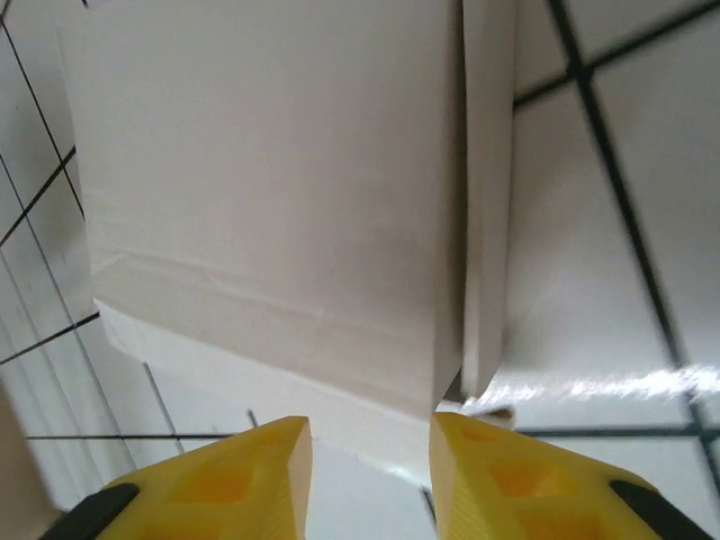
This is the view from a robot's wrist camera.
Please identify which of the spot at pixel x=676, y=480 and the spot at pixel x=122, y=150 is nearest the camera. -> That's the spot at pixel x=676, y=480.
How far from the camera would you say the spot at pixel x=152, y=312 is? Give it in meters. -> 0.194 m from the camera.
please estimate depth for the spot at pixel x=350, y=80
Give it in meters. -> Approximately 0.111 m.
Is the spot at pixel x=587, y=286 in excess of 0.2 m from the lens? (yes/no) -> no
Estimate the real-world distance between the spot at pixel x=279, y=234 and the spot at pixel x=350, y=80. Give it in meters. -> Approximately 0.049 m.
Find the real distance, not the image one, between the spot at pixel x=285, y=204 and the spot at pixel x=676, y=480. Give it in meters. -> Roughly 0.137 m.
